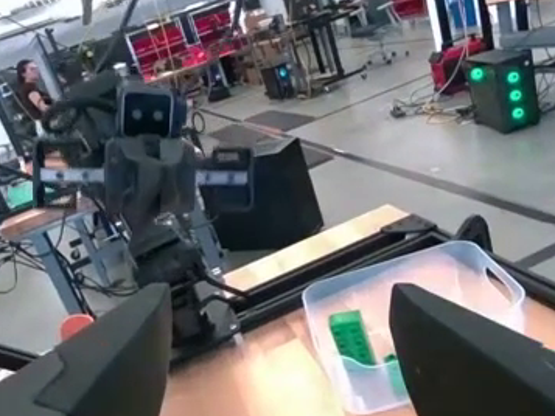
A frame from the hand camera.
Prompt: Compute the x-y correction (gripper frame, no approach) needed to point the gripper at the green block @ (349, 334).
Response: Right 10 cm, down 23 cm.

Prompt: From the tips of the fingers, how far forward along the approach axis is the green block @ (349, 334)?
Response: 33 cm.

